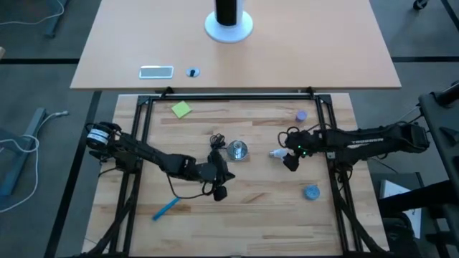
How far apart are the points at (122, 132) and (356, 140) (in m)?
0.74
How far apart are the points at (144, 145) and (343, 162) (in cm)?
73.7
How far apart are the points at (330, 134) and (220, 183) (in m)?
0.43
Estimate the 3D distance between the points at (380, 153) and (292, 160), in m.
0.30
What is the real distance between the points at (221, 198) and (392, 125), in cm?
60.4
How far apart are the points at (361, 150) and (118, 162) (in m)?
0.92
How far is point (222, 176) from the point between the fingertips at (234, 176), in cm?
7.6
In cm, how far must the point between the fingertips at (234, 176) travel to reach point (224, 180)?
7.7
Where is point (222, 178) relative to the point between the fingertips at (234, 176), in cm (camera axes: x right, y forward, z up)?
-4.4, -6.4, 0.8
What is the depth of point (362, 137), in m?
0.73
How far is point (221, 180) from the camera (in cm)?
84.3
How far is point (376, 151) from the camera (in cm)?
79.9
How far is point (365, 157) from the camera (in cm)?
85.2
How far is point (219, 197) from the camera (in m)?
0.81
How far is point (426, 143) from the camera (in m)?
0.68
